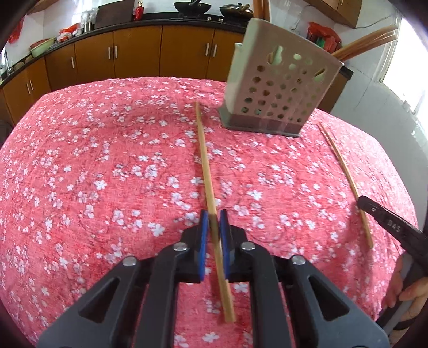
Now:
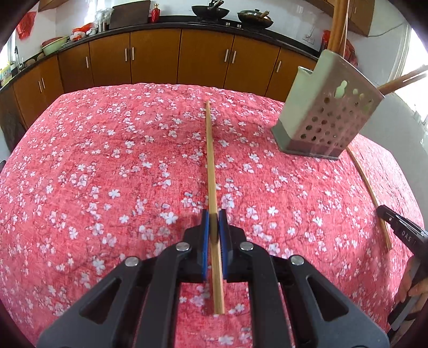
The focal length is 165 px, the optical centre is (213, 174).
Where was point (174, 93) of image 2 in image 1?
[134, 85]
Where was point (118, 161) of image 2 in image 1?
[75, 144]
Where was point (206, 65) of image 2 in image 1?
[187, 60]
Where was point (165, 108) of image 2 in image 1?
[121, 98]
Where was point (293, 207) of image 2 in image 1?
[224, 178]
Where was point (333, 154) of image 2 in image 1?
[291, 130]
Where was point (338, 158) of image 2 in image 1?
[299, 136]
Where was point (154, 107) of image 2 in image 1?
[112, 99]
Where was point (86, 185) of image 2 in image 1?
[50, 165]
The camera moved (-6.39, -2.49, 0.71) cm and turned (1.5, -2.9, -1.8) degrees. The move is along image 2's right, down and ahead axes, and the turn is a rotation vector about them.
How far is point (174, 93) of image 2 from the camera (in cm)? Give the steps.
In image 1: (134, 85)
Lens distortion: too large to triangulate
Depth ≈ 25.7 cm
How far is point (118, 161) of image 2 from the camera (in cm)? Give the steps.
In image 1: (75, 144)
Lens distortion: too large to triangulate
Depth ≈ 15.1 cm
